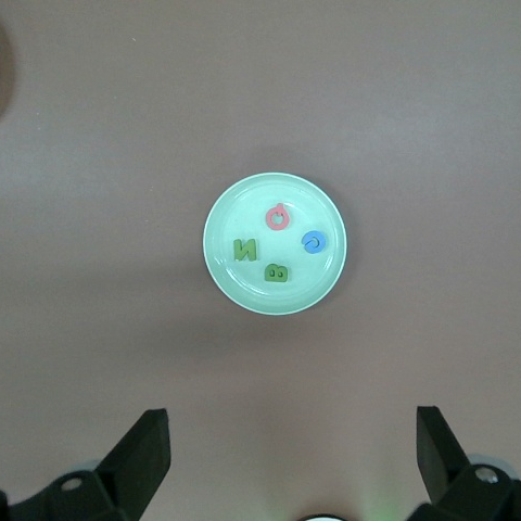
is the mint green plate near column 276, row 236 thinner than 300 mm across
yes
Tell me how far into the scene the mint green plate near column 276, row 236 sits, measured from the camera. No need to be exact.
about 598 mm
